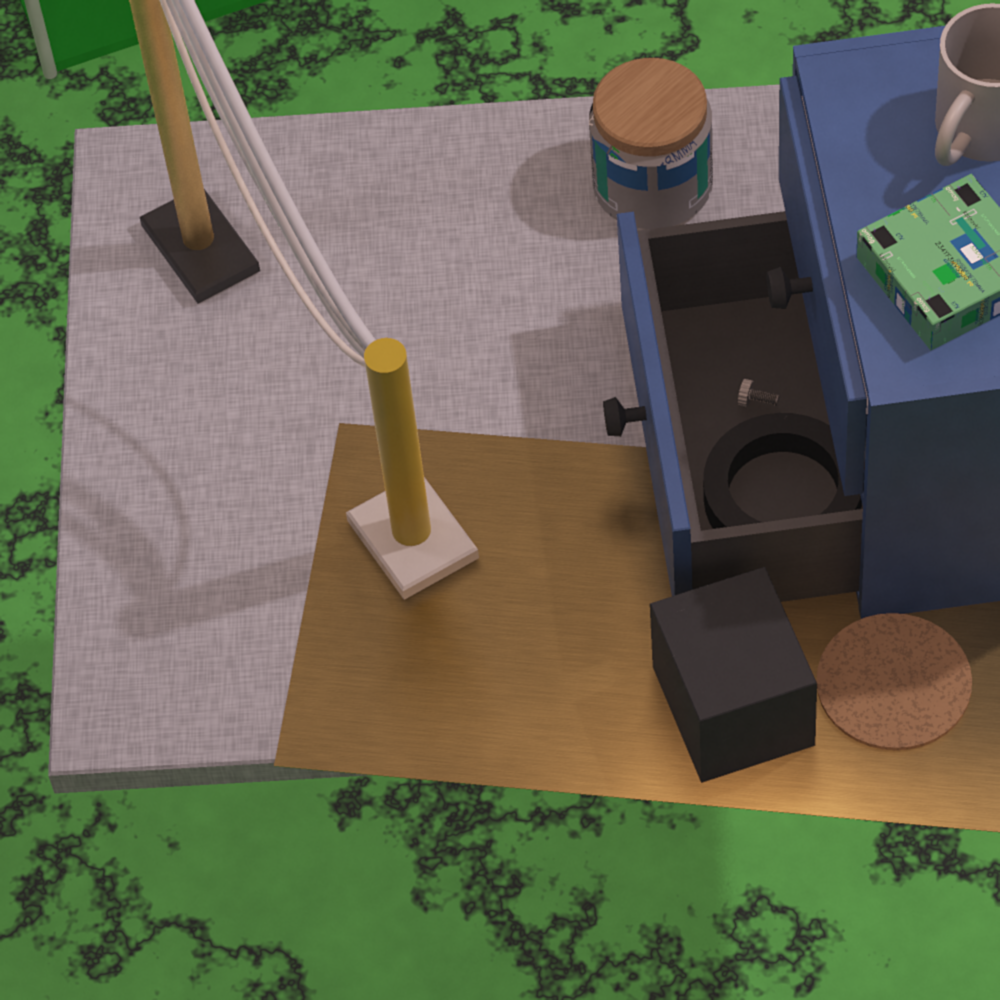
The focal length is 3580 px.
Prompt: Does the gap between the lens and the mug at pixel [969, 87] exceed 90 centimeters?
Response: Yes.

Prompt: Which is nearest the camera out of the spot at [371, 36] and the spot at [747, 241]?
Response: spot at [747, 241]

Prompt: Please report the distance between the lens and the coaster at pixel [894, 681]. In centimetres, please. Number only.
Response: 241

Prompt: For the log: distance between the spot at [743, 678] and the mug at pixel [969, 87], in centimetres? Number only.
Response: 41

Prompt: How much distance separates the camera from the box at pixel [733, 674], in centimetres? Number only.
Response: 233

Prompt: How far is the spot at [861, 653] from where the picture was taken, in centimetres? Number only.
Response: 242

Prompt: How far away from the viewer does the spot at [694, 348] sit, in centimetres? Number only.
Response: 255

